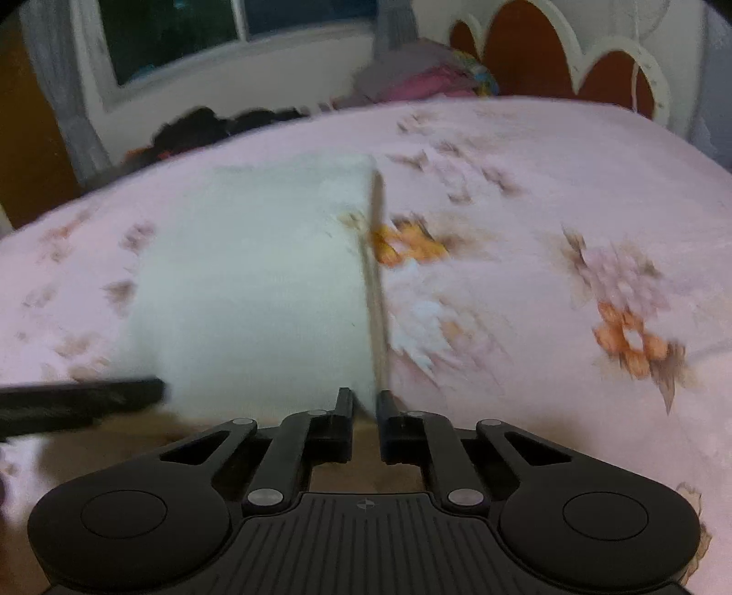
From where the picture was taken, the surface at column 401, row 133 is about 42.6 cm away.
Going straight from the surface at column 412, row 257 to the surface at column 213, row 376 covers 16.1 cm.
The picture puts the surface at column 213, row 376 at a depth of 16.4 cm.
